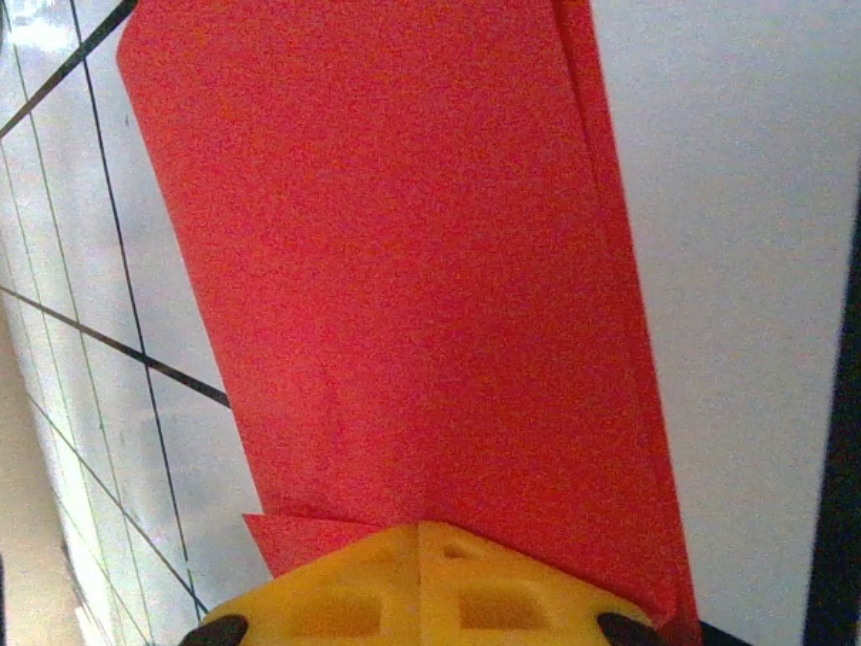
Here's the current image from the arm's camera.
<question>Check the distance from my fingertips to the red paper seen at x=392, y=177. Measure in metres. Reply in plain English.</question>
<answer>From the fingertips, the distance to the red paper seen at x=392, y=177 comes to 0.06 metres.</answer>
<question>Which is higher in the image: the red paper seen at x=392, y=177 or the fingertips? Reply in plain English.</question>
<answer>In the image, the red paper seen at x=392, y=177 appears higher than the fingertips.</answer>
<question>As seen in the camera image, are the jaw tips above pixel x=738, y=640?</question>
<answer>Yes.</answer>
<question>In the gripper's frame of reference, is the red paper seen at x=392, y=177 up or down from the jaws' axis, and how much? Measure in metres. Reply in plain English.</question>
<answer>The up/down move of the end effector in its own frame that lines it up with the red paper seen at x=392, y=177 is 0.06 metres up.</answer>
